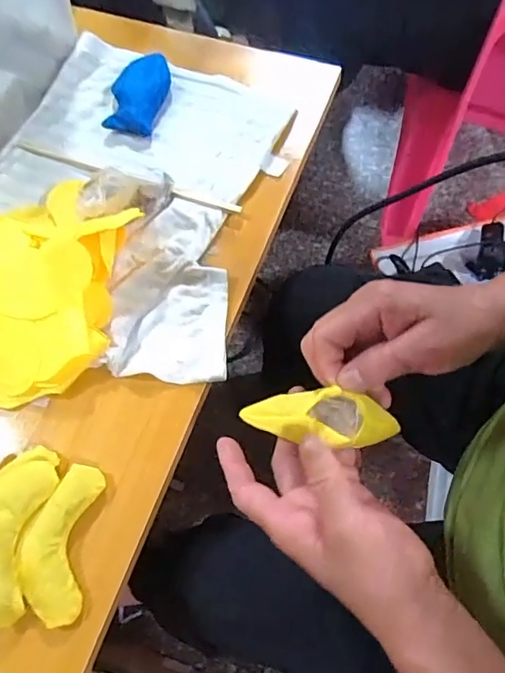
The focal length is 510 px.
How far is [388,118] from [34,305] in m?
0.998

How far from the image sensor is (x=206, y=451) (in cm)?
89.2

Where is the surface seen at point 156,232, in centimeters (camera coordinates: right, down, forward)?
(-8.3, -8.9, 46.6)

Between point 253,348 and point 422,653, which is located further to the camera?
point 253,348

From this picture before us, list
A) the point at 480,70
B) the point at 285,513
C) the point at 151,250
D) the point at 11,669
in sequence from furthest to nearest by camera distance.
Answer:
1. the point at 480,70
2. the point at 151,250
3. the point at 11,669
4. the point at 285,513

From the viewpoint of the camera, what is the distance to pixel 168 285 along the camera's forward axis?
0.444 m

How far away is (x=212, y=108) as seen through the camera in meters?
0.529

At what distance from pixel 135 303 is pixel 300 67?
0.304 m

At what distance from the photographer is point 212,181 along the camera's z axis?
1.590ft

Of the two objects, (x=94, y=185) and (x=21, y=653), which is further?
(x=94, y=185)

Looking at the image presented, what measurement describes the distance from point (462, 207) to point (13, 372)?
95.4 cm

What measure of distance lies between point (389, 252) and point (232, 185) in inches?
15.74

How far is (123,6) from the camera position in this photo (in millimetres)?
841

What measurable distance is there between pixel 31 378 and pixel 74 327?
0.051 m

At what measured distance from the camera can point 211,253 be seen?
0.461 meters

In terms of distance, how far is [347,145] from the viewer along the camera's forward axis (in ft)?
3.815

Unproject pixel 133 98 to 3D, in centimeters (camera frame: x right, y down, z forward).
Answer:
(-11.2, -22.6, 52.5)

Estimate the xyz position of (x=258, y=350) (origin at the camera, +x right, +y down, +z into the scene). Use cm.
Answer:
(1.4, 2.9, 96.4)

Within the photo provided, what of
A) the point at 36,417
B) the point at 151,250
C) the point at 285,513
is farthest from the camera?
the point at 151,250

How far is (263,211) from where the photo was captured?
47.7 centimetres

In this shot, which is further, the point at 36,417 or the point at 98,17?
the point at 98,17

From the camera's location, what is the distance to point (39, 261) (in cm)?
44.0

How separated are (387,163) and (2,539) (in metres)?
1.038
